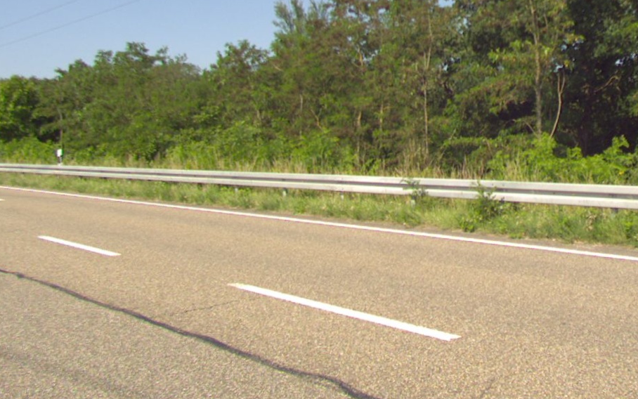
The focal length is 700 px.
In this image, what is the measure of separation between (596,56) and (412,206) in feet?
48.8

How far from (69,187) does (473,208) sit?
1697cm

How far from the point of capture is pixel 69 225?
46.6 ft

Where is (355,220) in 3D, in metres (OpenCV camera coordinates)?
(0.69, 0.37, 12.71)

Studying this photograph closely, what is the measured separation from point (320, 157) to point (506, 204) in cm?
1349

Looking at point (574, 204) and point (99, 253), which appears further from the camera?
point (99, 253)

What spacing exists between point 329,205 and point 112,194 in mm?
9846

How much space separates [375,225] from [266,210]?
12.1 feet

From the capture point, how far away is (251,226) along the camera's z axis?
12.8m

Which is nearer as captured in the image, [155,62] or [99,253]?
[99,253]

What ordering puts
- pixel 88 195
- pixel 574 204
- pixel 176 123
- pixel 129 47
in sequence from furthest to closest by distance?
1. pixel 129 47
2. pixel 176 123
3. pixel 88 195
4. pixel 574 204

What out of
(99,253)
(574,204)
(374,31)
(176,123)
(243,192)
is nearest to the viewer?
(574,204)

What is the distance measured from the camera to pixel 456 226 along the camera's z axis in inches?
431

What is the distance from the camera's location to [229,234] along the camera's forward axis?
38.9 feet

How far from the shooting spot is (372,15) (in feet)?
91.5

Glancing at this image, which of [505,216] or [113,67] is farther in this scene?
[113,67]

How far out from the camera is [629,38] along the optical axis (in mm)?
20460

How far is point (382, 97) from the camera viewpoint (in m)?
26.0

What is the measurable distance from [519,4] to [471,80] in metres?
5.35

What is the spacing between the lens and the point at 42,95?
51510 mm

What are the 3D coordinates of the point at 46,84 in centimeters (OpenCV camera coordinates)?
(-1844, -784, 5158)

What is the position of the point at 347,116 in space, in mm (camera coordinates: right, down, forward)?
(1217, -3362, 29244)

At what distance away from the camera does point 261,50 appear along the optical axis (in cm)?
3190
